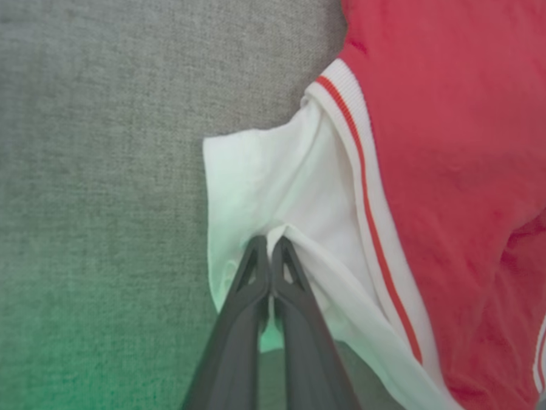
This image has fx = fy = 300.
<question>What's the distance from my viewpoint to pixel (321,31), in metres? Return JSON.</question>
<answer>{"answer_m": 0.12}</answer>
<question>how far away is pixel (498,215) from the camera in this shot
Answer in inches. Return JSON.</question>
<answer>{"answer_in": 6}</answer>
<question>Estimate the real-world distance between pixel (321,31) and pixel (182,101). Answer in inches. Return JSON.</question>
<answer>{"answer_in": 3}</answer>
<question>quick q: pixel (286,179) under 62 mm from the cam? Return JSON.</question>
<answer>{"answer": false}</answer>
